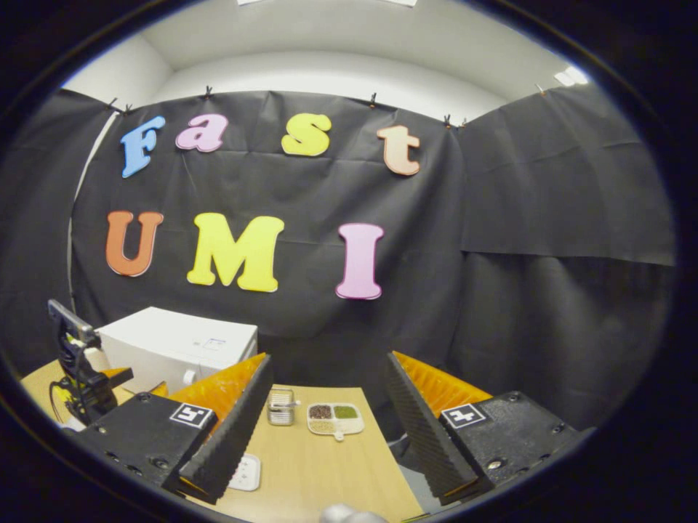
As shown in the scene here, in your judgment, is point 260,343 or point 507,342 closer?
point 507,342

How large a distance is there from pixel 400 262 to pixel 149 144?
1.240 metres

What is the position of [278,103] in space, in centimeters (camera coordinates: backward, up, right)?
(-85.1, 88.1, -30.9)

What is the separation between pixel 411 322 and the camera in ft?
3.026

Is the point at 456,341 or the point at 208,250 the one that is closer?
the point at 208,250

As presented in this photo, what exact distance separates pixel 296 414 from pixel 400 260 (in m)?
0.746

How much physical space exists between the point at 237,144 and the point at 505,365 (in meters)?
1.434

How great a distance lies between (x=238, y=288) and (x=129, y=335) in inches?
18.34

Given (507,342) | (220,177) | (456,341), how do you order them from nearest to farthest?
(507,342), (220,177), (456,341)

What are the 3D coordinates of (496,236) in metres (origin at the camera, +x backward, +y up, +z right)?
(-0.793, 0.115, 0.590)

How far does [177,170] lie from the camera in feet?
2.212

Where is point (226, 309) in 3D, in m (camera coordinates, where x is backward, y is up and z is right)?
(-0.777, -0.204, -0.458)

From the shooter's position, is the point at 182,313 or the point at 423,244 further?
the point at 423,244

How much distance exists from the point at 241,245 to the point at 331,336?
526 mm

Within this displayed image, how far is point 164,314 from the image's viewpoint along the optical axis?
1.895ft

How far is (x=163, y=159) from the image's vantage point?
2.066 feet

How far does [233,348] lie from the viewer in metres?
0.491

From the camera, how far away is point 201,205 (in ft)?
2.411

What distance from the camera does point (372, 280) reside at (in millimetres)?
907

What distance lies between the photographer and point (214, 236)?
76.1cm

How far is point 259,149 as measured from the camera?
826mm

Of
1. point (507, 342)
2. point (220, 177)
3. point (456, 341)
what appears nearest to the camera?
point (507, 342)

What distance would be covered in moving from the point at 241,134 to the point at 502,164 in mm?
1130
